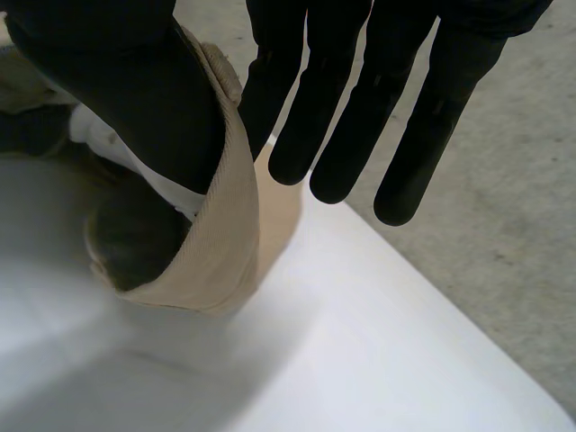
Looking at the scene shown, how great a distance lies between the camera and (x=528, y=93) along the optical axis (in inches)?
19.95

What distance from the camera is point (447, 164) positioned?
0.571 m

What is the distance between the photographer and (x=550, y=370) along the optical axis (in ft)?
1.781

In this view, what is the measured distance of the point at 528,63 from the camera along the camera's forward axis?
0.501m

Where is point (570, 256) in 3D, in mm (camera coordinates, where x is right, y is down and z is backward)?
(415, 63, -510)

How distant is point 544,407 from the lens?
499 millimetres

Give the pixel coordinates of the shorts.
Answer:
(226,244)

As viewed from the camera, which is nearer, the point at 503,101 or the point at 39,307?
the point at 39,307

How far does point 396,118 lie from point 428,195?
142 mm

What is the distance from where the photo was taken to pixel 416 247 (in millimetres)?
612

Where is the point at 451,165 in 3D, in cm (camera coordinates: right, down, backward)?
(26.8, -7.7, -56.8)

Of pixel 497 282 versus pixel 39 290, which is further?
pixel 497 282

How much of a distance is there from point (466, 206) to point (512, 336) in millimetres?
220

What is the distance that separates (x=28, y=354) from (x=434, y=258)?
56.3cm

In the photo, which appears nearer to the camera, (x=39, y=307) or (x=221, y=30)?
(x=39, y=307)

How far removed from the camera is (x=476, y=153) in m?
0.549

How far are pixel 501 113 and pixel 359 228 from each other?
27.2 centimetres

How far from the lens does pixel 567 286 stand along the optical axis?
0.517 meters
